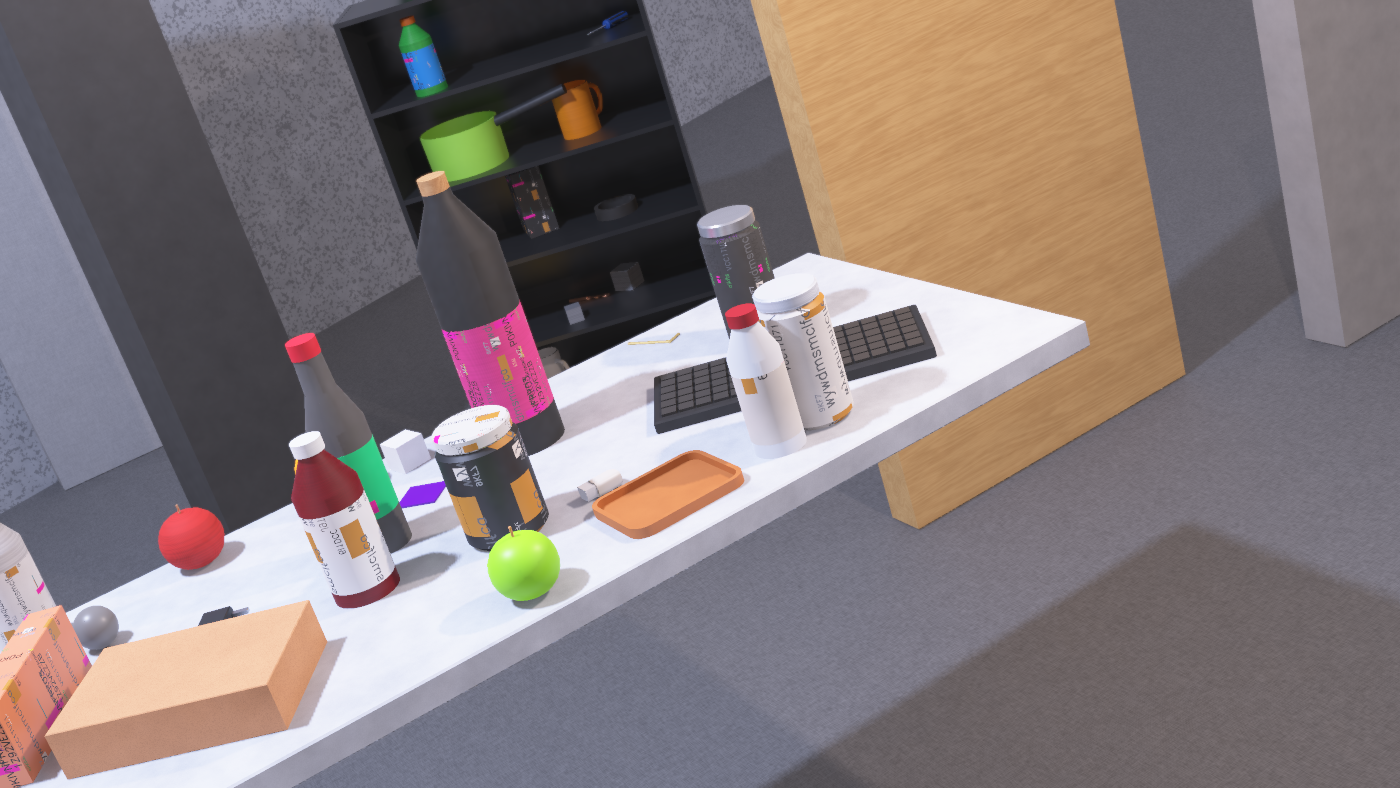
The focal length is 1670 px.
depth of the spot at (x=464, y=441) About 1.56 m from the camera.
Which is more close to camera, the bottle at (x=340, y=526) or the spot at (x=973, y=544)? That's the bottle at (x=340, y=526).
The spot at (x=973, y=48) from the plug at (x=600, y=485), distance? Just about 1.32 m.
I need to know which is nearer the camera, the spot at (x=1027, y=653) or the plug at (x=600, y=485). The closer one is the plug at (x=600, y=485).
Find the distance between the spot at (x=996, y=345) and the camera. That's 1.71 m.
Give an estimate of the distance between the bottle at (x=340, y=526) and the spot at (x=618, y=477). ~0.28 m
